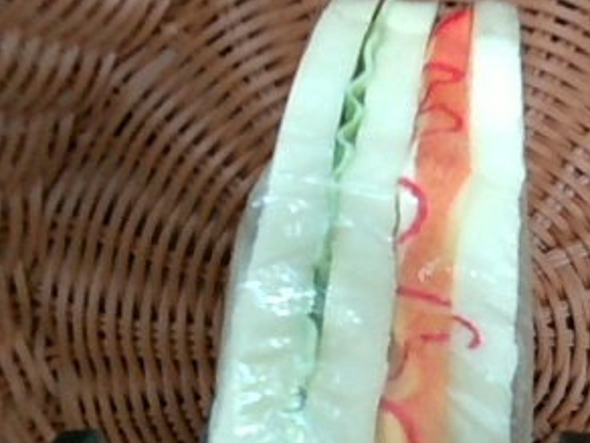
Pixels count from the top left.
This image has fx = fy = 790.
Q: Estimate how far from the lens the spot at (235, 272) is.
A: 15.5 centimetres
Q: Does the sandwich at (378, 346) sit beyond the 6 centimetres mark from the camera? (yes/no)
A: yes
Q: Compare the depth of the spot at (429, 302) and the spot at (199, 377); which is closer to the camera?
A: the spot at (429, 302)
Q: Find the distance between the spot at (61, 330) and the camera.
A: 22.7 centimetres
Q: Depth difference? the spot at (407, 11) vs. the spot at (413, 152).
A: 2.8 centimetres
